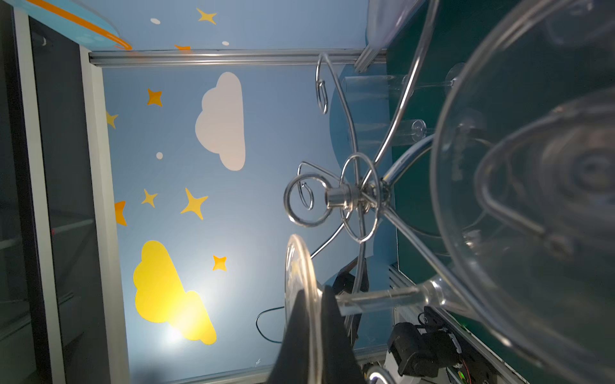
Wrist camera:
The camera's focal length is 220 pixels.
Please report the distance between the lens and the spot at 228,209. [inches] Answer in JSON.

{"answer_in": 29.5}

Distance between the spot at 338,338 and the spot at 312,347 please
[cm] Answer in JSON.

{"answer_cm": 1.0}

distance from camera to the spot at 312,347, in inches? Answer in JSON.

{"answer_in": 2.8}

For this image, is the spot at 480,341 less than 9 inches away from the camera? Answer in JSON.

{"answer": false}

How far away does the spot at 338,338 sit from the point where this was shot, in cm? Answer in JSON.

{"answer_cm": 6.6}

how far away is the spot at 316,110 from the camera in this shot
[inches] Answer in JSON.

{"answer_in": 30.6}

